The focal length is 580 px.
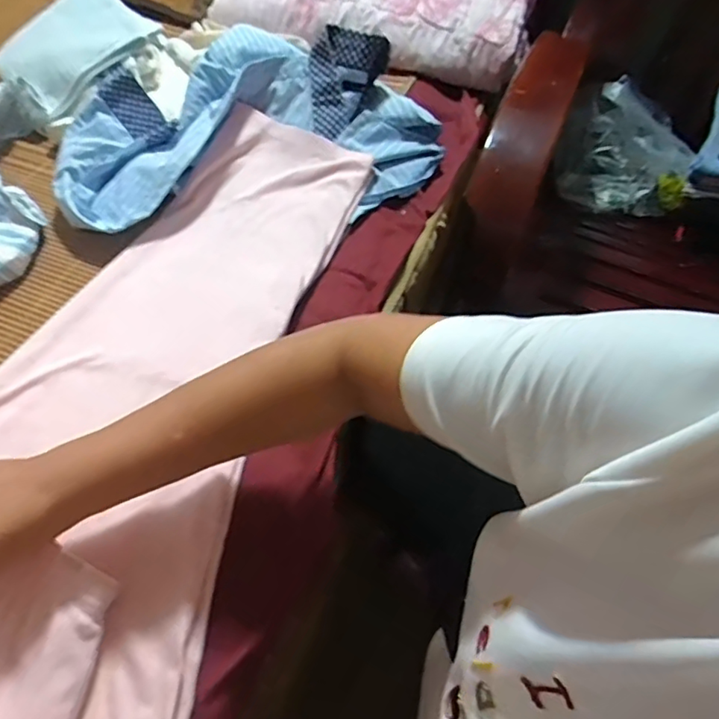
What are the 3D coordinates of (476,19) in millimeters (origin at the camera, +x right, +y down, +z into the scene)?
(160, -463, 791)

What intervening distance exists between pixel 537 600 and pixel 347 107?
1.958ft

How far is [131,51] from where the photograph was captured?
737mm

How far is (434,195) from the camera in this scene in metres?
0.714

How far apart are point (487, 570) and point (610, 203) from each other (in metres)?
0.760

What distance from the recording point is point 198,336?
1.841 feet

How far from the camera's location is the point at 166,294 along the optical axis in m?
0.597

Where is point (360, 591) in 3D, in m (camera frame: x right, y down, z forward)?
(0.001, 0.273, 0.683)

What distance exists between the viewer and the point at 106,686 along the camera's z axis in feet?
1.300

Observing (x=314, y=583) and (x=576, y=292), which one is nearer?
(x=314, y=583)

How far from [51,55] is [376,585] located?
2.562 ft

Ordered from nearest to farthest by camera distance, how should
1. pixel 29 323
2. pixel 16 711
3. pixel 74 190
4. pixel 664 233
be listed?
pixel 16 711, pixel 29 323, pixel 74 190, pixel 664 233

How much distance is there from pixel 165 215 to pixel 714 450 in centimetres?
61.4

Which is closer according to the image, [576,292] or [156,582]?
[156,582]

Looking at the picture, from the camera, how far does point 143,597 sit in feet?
1.398

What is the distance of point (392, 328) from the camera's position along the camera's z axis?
1.320 ft

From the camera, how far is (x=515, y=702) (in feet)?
0.969

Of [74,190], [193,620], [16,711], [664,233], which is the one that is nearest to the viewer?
[16,711]

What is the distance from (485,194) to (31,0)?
2.673 ft

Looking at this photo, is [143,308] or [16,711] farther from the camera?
[143,308]

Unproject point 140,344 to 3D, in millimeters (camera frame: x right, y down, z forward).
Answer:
(-211, -15, 560)

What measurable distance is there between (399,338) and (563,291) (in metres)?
0.501

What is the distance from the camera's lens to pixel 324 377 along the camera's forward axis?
401mm
